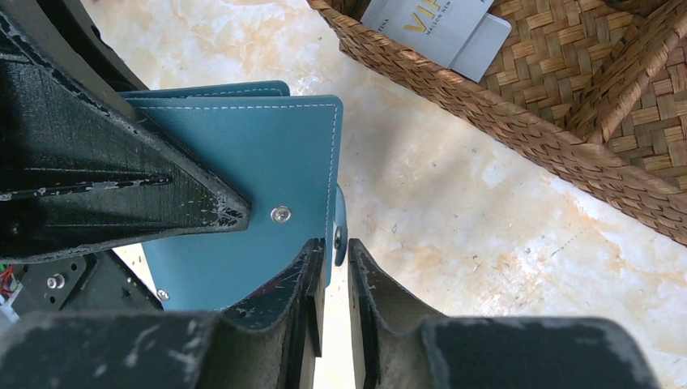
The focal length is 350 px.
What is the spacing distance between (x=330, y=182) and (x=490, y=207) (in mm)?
121

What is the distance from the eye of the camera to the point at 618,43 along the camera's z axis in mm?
191

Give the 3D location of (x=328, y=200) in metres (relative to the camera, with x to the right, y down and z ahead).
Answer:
(-0.007, 0.002, 0.154)

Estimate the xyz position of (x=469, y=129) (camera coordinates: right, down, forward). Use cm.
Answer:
(7.9, -4.3, 22.1)

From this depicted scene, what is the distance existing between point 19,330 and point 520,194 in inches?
9.06

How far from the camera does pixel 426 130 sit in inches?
8.95

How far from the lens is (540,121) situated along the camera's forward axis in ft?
0.460

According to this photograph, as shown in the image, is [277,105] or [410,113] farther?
[410,113]

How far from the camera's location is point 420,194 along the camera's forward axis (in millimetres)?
231

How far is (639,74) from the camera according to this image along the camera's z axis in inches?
5.18

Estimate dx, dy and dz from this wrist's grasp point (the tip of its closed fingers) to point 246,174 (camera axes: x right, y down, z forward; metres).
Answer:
(-0.034, -0.029, -0.010)

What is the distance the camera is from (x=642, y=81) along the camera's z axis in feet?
0.428

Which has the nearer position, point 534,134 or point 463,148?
point 534,134

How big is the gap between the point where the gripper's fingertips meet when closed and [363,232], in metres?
0.095

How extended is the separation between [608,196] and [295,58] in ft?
0.688

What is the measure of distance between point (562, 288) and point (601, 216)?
48mm

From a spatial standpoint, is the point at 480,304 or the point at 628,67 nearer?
the point at 628,67

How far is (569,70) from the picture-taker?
20.3 cm

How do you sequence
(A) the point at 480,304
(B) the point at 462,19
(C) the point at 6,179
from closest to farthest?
(C) the point at 6,179, (B) the point at 462,19, (A) the point at 480,304

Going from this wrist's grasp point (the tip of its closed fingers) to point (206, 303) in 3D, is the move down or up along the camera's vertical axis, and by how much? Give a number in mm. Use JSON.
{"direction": "down", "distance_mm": 29}

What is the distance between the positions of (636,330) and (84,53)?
0.300 meters

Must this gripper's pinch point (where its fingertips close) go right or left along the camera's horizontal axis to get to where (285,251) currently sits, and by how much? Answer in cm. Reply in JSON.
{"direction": "left", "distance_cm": 2.3}

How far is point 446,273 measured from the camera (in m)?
0.229

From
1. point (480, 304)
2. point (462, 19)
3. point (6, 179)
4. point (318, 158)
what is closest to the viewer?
point (6, 179)

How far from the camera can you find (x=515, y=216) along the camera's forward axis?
217 mm

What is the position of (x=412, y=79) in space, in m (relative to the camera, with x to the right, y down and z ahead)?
(0.038, -0.064, 0.192)
